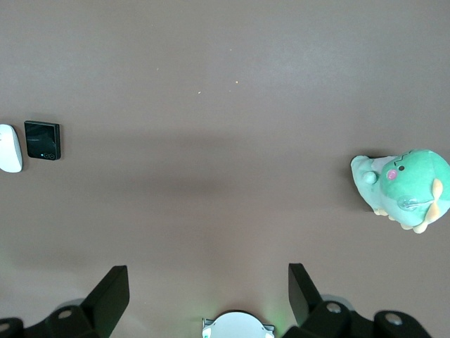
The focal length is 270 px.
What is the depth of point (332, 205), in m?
0.609
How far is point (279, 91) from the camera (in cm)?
55.4
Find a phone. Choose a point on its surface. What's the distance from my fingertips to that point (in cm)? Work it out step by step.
Where the fingertips would meet: at (208, 269), depth ~ 16.4 cm
Phone: at (42, 139), depth ~ 60.6 cm
Ahead = object depth - fingertip depth = 60.6 - 16.4 = 44.2 cm
Right of the fingertips ~ -40.4 cm
Down from the fingertips ~ -12.8 cm
Distance = sqrt(ahead**2 + right**2 + down**2) = sqrt(44.2**2 + (-40.4)**2 + (-12.8)**2) = 61.2 cm
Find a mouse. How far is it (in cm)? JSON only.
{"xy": [8, 148], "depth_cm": 61.2}
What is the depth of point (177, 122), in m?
0.590
